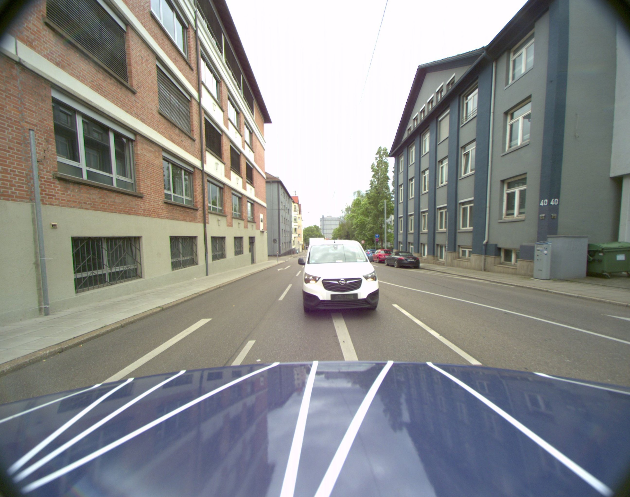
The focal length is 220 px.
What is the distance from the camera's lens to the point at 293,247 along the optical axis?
6127 cm

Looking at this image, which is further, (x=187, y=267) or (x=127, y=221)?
(x=187, y=267)

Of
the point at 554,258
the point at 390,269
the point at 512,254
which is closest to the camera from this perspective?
the point at 554,258

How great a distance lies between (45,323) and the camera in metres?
5.10

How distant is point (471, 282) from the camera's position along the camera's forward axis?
435 inches

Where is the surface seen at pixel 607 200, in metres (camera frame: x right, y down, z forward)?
(12.97, -2.23, 9.85)

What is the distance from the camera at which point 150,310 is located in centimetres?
626

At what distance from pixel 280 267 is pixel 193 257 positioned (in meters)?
9.83

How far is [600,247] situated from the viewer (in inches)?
352

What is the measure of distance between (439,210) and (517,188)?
5935mm

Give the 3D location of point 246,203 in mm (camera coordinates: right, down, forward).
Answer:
(-6470, -4354, 20484)

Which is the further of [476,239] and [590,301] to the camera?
[476,239]

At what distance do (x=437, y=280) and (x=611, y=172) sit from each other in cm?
856

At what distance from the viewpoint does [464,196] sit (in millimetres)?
15645

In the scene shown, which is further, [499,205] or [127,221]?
[499,205]

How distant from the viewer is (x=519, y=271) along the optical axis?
11290 mm

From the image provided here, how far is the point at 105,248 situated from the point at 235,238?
35.3 ft

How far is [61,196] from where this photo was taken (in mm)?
5661

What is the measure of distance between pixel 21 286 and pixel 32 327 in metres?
0.93

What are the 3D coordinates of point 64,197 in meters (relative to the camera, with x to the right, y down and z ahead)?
(-6.52, -1.37, 5.74)

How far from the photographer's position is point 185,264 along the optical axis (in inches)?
435

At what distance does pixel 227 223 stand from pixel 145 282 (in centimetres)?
850

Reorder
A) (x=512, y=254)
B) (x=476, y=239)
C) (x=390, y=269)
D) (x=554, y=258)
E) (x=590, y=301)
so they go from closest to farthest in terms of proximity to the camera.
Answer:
1. (x=590, y=301)
2. (x=554, y=258)
3. (x=512, y=254)
4. (x=476, y=239)
5. (x=390, y=269)
